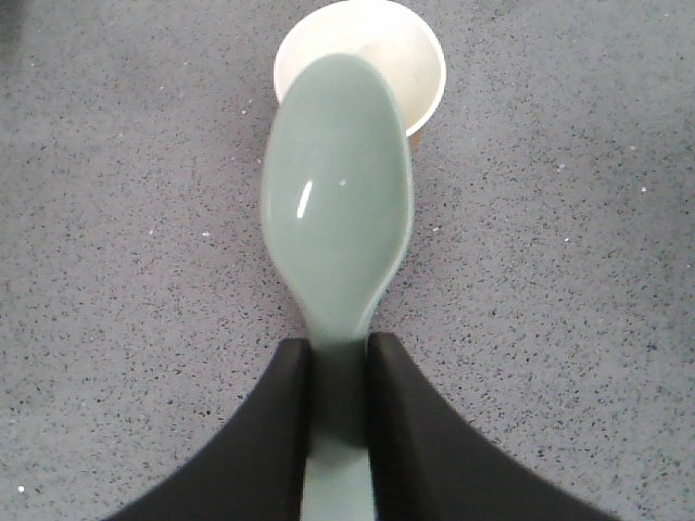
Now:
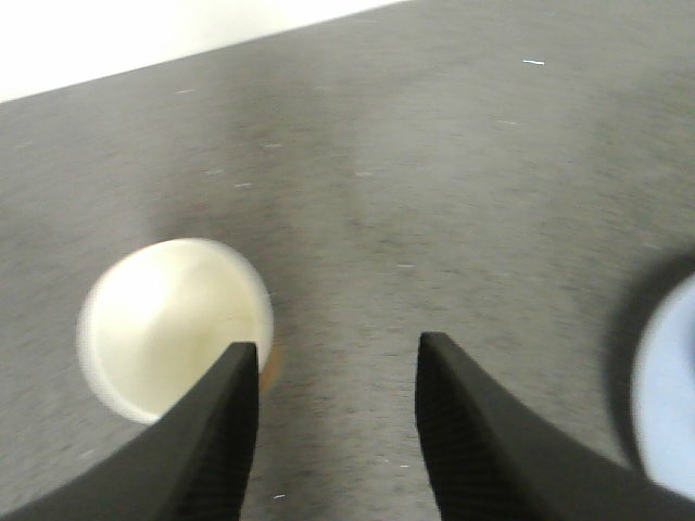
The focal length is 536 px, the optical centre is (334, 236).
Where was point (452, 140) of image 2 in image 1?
[613, 23]
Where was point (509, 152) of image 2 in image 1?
[669, 44]
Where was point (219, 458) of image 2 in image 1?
on the gripper
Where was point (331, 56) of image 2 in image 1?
out of view
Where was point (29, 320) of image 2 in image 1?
[185, 114]
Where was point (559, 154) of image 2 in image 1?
out of view
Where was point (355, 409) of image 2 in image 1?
[481, 243]
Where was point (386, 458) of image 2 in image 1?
[505, 289]
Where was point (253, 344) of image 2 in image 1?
on the gripper
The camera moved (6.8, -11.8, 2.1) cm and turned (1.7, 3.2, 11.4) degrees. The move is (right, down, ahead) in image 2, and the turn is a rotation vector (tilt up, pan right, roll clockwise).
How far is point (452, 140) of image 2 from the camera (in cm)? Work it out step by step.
In image 1: (613, 23)
Lens distortion: small
Corrected for the turn = (613, 23) rotated by (-1.7, -3.2, -11.4) degrees = (529, 0)
Parallax in y = 0 − 140 = -140 px
Pixels from centre = 0 − 236 = -236 px
Depth = (focal length × move down − pixels from centre × move ahead) / parallax = (536 × (-11.8) − (-236) × 2.1) / (-140) = (-6324.8 − (-495.6)) / (-140) = -5829.2 / (-140) = 41.6 cm
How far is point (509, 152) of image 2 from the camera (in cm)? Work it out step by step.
In image 1: (669, 44)
Lens distortion: small
Corrected for the turn = (669, 44) rotated by (-1.7, -3.2, -11.4) degrees = (585, 10)
Parallax in y = 10 − 152 = -142 px
Pixels from centre = 10 − 236 = -226 px
Depth = (focal length × move down − pixels from centre × move ahead) / parallax = (536 × (-11.8) − (-226) × 2.1) / (-142) = (-6324.8 − (-474.6)) / (-142) = -5850.2 / (-142) = 41.2 cm
